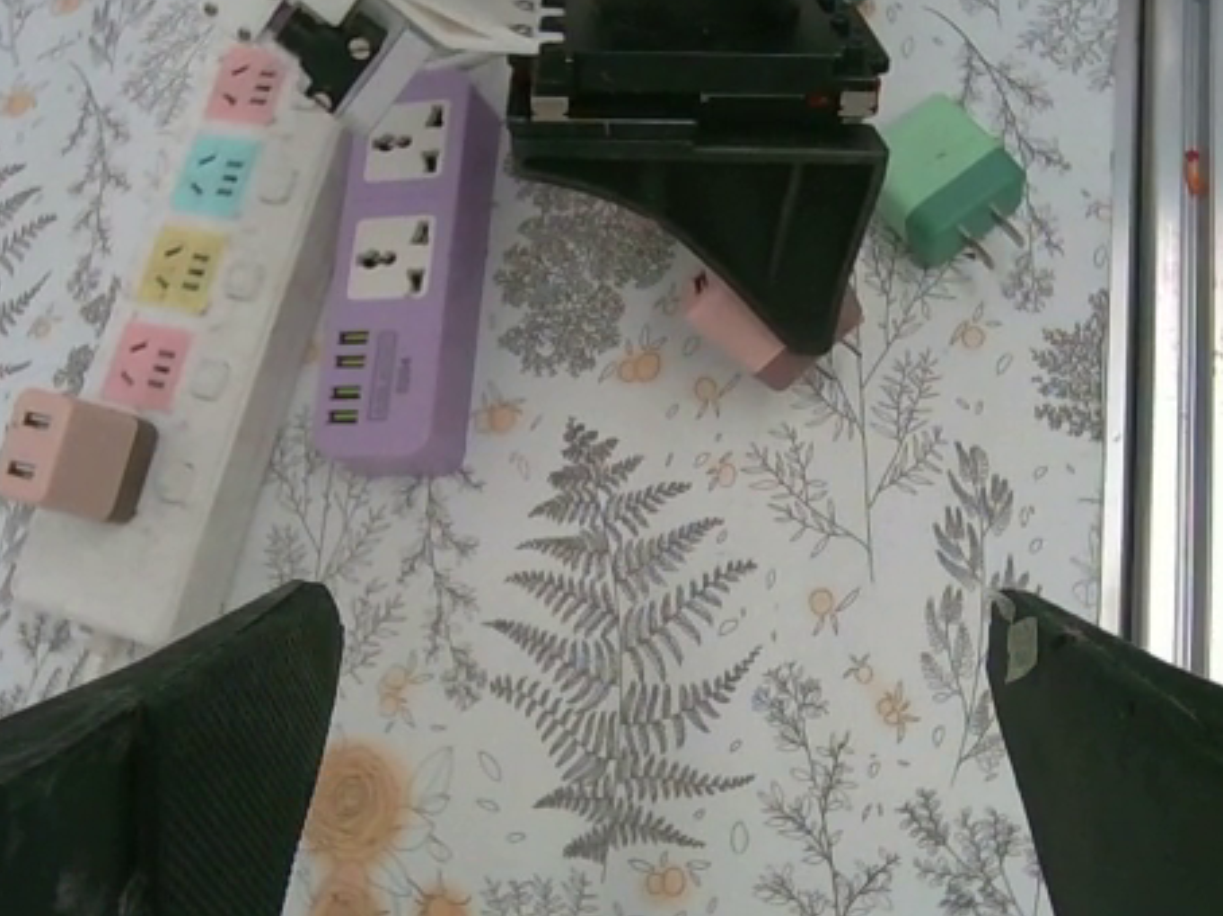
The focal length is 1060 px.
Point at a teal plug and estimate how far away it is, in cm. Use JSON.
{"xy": [957, 184], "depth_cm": 35.7}
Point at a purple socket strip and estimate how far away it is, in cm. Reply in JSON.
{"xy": [394, 408], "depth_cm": 38.7}
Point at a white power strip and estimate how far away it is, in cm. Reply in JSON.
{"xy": [203, 354], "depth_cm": 41.4}
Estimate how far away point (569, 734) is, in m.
0.375
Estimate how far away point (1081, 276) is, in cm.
36.7
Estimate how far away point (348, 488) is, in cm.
41.9
